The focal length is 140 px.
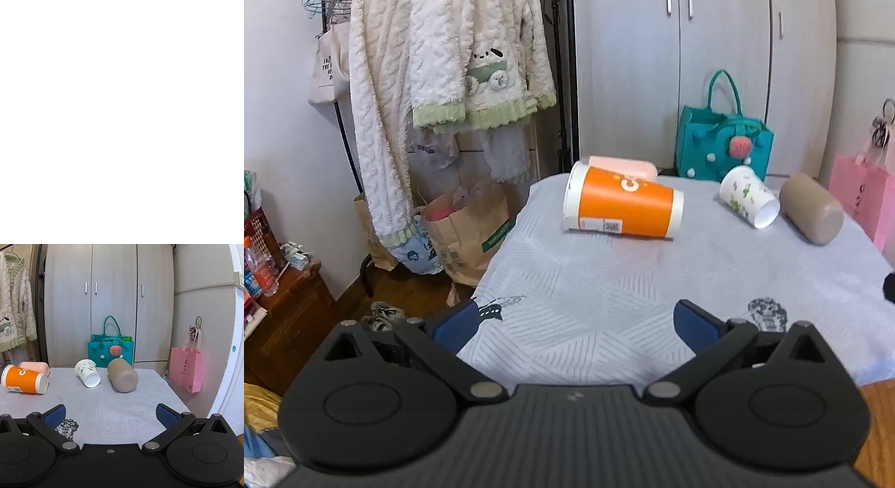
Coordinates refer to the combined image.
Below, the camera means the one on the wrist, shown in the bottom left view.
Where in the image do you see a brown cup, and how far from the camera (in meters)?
(122,377), 0.380 meters

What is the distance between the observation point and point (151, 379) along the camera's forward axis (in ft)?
1.64

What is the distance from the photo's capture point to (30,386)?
32.0 cm

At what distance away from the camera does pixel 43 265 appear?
2.661ft

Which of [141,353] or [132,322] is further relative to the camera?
[141,353]

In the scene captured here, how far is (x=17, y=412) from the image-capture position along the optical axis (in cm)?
25.9

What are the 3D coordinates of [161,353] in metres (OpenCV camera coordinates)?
(0.353, -0.112, 1.227)

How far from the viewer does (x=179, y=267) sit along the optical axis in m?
0.93

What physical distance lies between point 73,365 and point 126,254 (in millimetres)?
999

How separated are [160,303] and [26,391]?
1112 millimetres

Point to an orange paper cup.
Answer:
(24, 380)

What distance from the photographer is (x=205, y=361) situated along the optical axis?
0.78m

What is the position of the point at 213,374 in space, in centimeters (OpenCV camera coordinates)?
(54.9, 4.4, 70.2)

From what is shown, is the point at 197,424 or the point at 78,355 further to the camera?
the point at 78,355

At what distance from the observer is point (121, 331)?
1060 millimetres

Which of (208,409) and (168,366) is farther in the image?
(168,366)

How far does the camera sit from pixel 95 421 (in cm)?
28.3

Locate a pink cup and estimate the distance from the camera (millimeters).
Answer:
[35, 367], 412 millimeters

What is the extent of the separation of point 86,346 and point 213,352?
0.88 m

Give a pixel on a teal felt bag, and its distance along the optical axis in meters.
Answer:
(110,349), 0.854 meters

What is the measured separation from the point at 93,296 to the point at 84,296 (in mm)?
63

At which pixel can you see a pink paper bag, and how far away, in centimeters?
(186, 368), 87.7 centimeters
